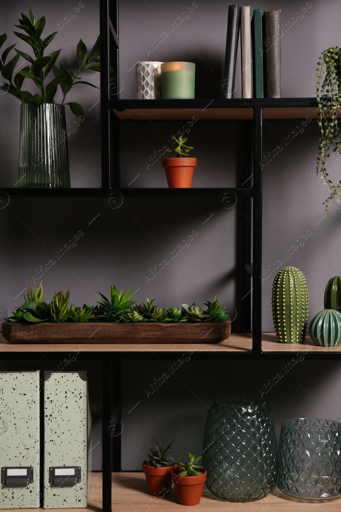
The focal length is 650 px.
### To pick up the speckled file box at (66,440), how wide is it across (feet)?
0.3

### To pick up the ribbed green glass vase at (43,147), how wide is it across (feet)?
0.4

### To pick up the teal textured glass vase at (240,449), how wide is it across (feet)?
0.6

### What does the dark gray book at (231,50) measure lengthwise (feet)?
0.7

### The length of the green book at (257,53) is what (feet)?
0.7

